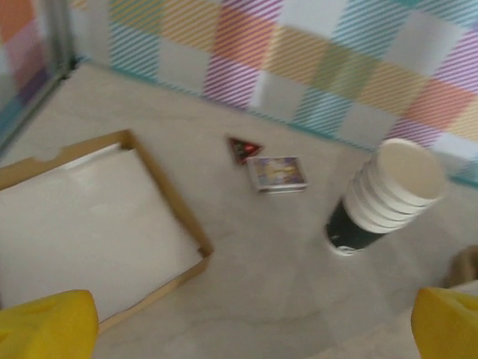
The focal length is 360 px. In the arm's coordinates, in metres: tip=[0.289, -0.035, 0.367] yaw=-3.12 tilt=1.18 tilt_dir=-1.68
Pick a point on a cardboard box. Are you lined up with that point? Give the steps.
Cardboard box: pixel (2, 178)
Spot straight below the gripper: below the image
Gap right in the image ≈ -0.214 m
Gap up in the image ≈ 0.234 m
Image right, in the arm's axes = (cos(yaw), sin(yaw)) = (cos(-3.12), sin(-3.12)) = (-1.000, -0.022)
Image up, in the arm's axes = (-sin(yaw), cos(yaw)) = (0.022, -1.000)
Move = gap right · image right + gap up · image up = -0.214 · (-1.000, -0.022) + 0.234 · (0.022, -1.000) = (0.219, -0.229) m
Goal = tip + move = (0.289, -0.035) + (0.219, -0.229) = (0.508, -0.264) m
Distance to move = √(0.219² + (-0.229)²) = 0.317 m
Lined up (within 0.02 m)? 0.317 ≥ 0.02, so no
